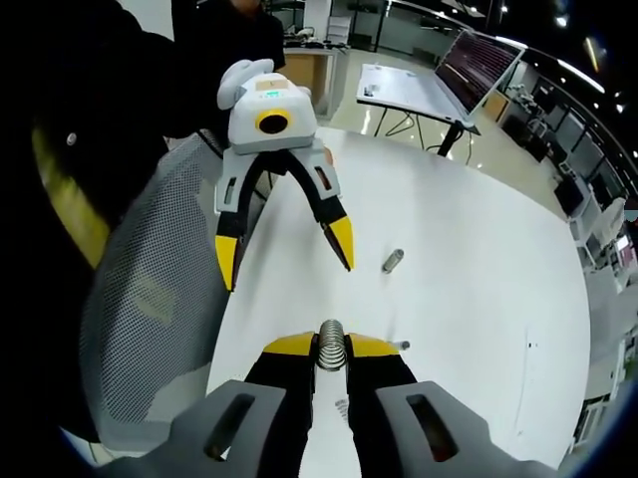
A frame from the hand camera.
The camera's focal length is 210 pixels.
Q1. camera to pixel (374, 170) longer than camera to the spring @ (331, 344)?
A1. Yep

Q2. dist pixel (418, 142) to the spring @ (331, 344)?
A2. 228.8 centimetres

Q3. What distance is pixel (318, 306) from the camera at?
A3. 28.2 centimetres

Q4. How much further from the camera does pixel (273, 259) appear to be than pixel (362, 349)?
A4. 22.3 centimetres

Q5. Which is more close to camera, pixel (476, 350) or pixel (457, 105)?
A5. Pixel (476, 350)

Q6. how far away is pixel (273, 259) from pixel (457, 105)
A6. 52.2 centimetres

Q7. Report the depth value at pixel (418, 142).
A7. 187.6 centimetres

